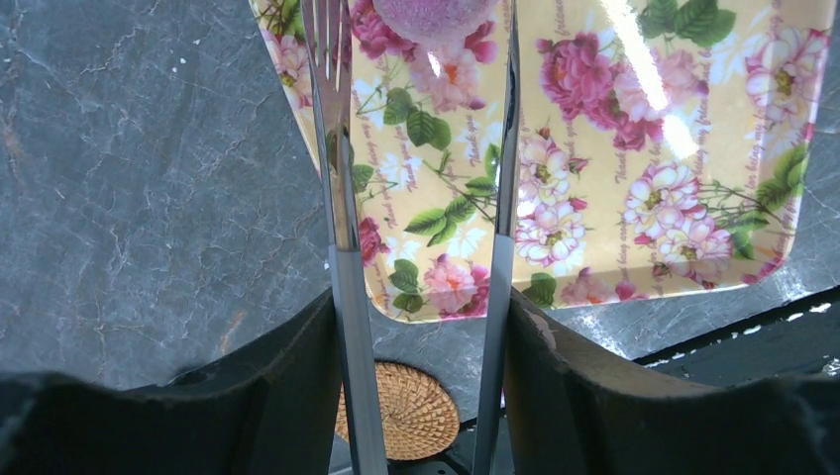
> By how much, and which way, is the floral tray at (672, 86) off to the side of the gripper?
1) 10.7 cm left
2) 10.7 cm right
2) 10.7 cm right
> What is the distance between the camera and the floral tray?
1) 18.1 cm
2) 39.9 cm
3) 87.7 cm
1) 18.1 cm
